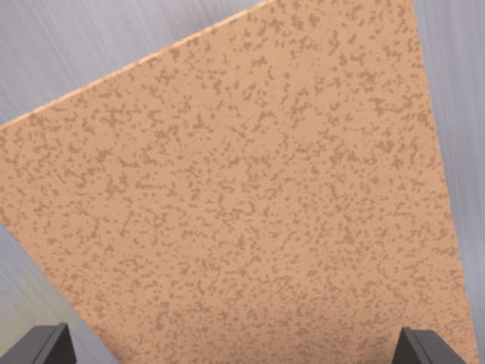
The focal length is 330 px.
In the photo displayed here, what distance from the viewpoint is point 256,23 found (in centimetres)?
7.2

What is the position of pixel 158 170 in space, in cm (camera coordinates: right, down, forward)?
(-2.1, -0.3, 8.5)

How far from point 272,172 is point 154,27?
0.061m

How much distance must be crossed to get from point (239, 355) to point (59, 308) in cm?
8.8

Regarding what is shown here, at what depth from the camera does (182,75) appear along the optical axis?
0.076 m

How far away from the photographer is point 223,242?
0.309ft

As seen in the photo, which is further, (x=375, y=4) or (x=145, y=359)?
(x=145, y=359)

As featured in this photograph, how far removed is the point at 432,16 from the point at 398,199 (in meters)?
0.063

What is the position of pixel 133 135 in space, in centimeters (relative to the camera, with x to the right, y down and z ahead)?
(-2.7, -1.1, 8.1)

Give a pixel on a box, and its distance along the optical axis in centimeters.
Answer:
(249, 193), 8.8 centimeters

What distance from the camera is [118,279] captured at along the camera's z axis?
0.098m

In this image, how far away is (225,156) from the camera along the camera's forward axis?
8.4 cm

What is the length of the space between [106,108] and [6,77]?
0.188 ft

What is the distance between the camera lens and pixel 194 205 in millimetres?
89

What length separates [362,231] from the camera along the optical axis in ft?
0.310

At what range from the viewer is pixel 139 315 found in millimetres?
104
